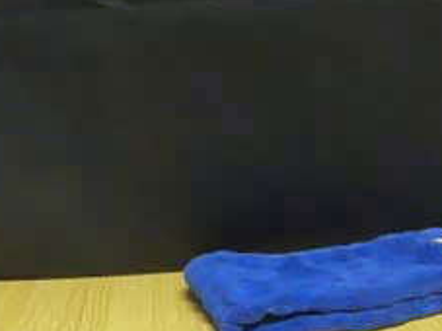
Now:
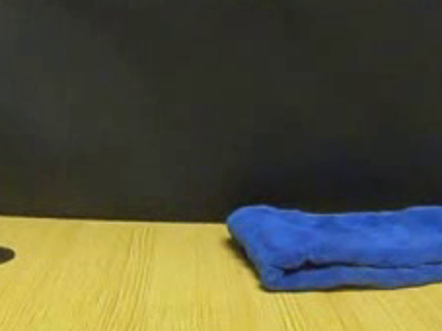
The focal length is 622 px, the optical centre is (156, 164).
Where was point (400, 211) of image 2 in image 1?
[370, 241]
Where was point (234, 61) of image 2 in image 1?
[173, 99]
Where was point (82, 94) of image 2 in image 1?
[18, 148]
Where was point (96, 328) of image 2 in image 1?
out of view
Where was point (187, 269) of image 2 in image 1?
out of view
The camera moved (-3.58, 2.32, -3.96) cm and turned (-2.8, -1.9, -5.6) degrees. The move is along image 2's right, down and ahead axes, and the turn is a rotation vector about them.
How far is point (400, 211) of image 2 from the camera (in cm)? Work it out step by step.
Match in image 1: (370, 241)
Lens distortion: too large to triangulate
Estimated depth ≈ 60.2 cm
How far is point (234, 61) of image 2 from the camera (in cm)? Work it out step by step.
Match in image 1: (173, 99)
Lens distortion: too large to triangulate
Estimated depth ≈ 61.6 cm
